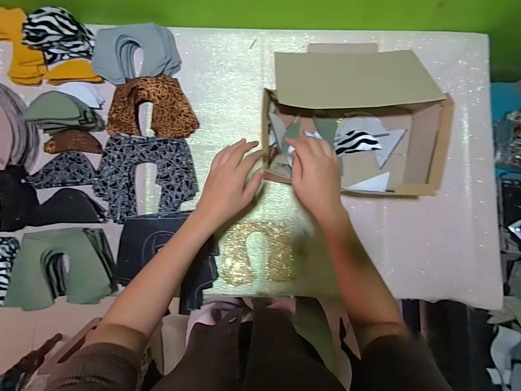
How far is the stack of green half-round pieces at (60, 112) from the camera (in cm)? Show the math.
Edges: (25, 120), (100, 115)
Physical size ≈ 15.4 cm
Size in the image = √((100 - 25)² + (120 - 115)²) = 75 px
Focal length ≈ 250 px
Distance from the camera = focal length × physical size / size in the image = 250 × 15.4 / 75 = 51.3 cm
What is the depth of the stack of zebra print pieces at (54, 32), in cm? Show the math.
Edges: (22, 38), (94, 38)
Physical size ≈ 15.4 cm
Size in the image = 94 - 22 = 72 px
Distance from the camera = focal length × physical size / size in the image = 250 × 15.4 / 72 = 53.5 cm
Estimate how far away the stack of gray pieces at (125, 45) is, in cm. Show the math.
Edges: (91, 60), (176, 46)
Physical size ≈ 19.0 cm
Size in the image = √((176 - 91)² + (60 - 46)²) = 86 px
Distance from the camera = focal length × physical size / size in the image = 250 × 19.0 / 86 = 55.2 cm
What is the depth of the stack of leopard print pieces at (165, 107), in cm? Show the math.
Edges: (106, 123), (199, 123)
Physical size ≈ 20.2 cm
Size in the image = 199 - 106 = 93 px
Distance from the camera = focal length × physical size / size in the image = 250 × 20.2 / 93 = 54.3 cm
